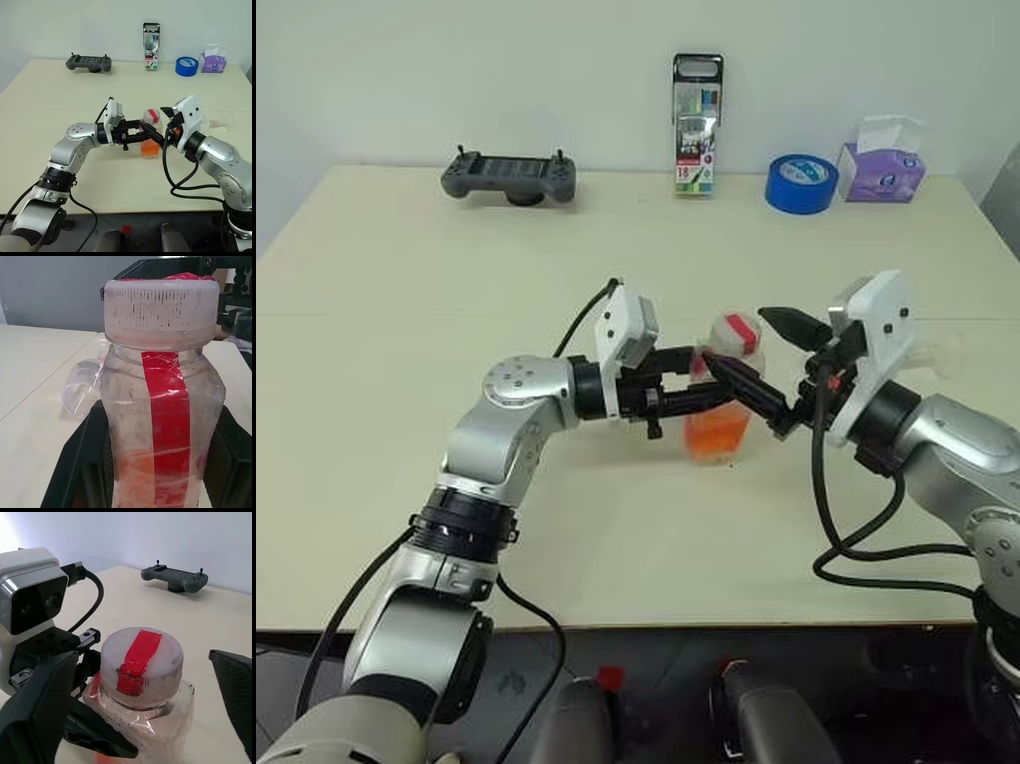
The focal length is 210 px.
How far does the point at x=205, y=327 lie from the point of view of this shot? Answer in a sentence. I'd estimate 0.059 metres.
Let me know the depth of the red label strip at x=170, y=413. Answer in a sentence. Its depth is about 0.058 metres.
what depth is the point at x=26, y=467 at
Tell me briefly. About 0.230 metres.
